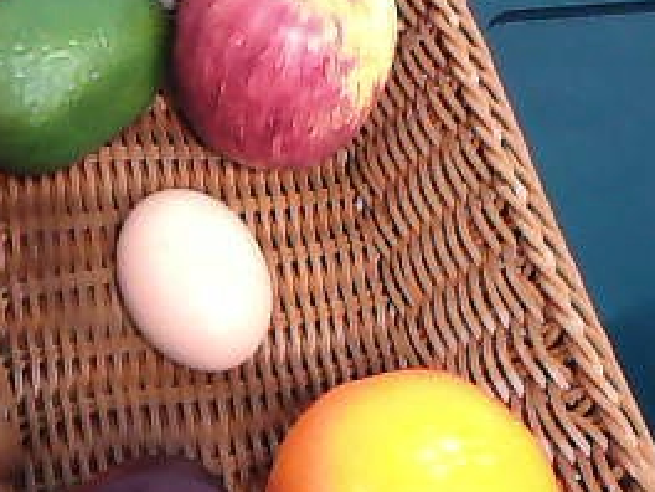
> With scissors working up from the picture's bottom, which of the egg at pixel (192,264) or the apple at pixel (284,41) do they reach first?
The egg
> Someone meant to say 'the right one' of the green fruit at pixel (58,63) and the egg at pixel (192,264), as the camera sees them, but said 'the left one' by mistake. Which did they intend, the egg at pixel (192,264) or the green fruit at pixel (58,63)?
The egg
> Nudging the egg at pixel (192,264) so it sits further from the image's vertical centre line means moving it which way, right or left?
Left
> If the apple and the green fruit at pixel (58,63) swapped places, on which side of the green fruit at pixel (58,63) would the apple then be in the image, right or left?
Left
